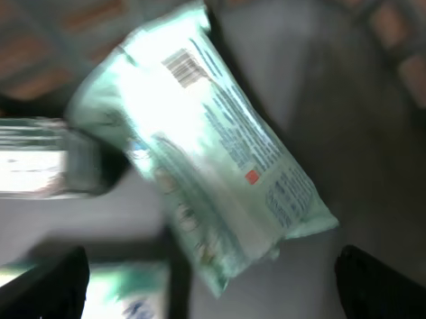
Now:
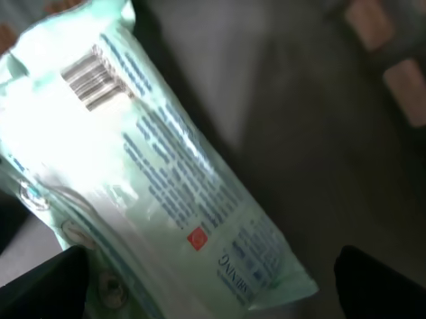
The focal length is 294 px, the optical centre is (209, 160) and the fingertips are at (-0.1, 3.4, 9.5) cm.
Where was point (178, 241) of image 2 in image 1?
[239, 178]
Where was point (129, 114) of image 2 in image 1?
[208, 92]
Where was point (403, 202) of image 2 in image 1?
[410, 168]
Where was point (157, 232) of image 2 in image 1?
[225, 170]
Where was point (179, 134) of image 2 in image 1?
[240, 106]
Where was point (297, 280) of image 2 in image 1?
[323, 217]
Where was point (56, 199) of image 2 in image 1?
[155, 148]
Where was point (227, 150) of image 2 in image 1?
[275, 126]
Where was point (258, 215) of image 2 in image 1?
[295, 165]
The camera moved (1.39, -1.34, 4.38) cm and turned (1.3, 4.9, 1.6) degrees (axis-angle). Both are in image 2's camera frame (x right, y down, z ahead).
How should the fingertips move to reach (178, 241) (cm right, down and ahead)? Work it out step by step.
In image 1: (239, 178)
Lens distortion: small
Corrected for the turn = (239, 178) rotated by (-1.3, -4.9, -1.6) degrees = (214, 184)
Disparity in y = 184 - 241 = -57 px
Pixels from centre = 184 - 160 = 24 px
Depth = (focal length * move down - pixels from centre * move ahead) / disparity = (294 * (-1.34) - 24 * 4.38) / (-57) = (-393.96 - 105.12) / (-57) = -499.08 / (-57) = 8.8 cm
Right of the camera = (x - centre x) * depth / focal length = (178 - 209) * 8.8 / 294 = -0.9 cm
Down from the camera = (y - centre y) * depth / focal length = (241 - 160) * 8.8 / 294 = 2.4 cm
From the fingertips = (right, down, depth) - fingertips = (-0.9, 2.4, 8.8) - (-0.1, 3.4, 9.5) = (-0.8, -1.0, -0.7) cm
Is that point where the fingertips would close? maybe
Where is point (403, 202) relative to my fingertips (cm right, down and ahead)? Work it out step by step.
In image 1: (410, 168)
Lens distortion: small
Corrected for the turn = (410, 168) rotated by (-1.3, -4.9, -1.6) degrees = (375, 169)
Disparity in y = 169 - 202 = -33 px
Pixels from centre = 169 - 160 = 9 px
Depth = (focal length * move down - pixels from centre * move ahead) / disparity = (294 * (-1.34) - 9 * 4.38) / (-33) = (-393.96 - 39.42) / (-33) = -433.38 / (-33) = 13.1 cm
Right of the camera = (x - centre x) * depth / focal length = (403 - 209) * 13.1 / 294 = 8.6 cm
Down from the camera = (y - centre y) * depth / focal length = (202 - 160) * 13.1 / 294 = 1.9 cm
From the fingertips = (right, down, depth) - fingertips = (8.6, 1.9, 13.1) - (-0.1, 3.4, 9.5) = (8.7, -1.5, 3.6) cm
Is that point where the fingertips would close? no
